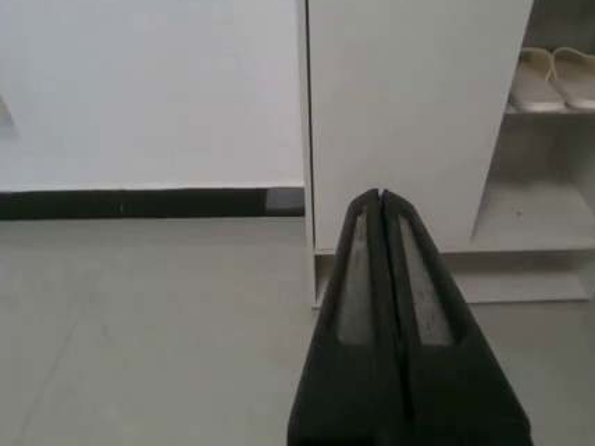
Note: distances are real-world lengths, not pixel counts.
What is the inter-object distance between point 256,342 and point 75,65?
46.9 centimetres

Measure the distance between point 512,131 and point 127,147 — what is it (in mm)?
629

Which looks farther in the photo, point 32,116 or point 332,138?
point 32,116

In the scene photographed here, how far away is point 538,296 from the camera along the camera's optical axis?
651 mm

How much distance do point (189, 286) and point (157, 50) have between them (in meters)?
0.35

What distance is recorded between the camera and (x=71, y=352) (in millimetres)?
649

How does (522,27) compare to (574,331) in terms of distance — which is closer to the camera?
(522,27)

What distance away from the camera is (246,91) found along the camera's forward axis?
0.69 metres

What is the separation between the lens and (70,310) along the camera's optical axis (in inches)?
27.69

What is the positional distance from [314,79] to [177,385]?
1.374ft

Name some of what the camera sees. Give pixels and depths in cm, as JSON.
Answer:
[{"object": "floor", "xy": [109, 332], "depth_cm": 66.9}]

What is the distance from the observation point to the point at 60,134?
2.466ft

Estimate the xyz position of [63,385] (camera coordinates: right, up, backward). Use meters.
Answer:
(-0.298, -0.208, -0.613)

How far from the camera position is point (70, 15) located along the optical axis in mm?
640

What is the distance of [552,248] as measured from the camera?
22.96 inches

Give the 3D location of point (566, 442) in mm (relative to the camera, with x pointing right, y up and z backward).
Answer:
(324, -266, -516)

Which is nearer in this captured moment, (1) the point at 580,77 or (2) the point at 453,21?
(2) the point at 453,21

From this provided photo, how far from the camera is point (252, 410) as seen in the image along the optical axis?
1.870 feet
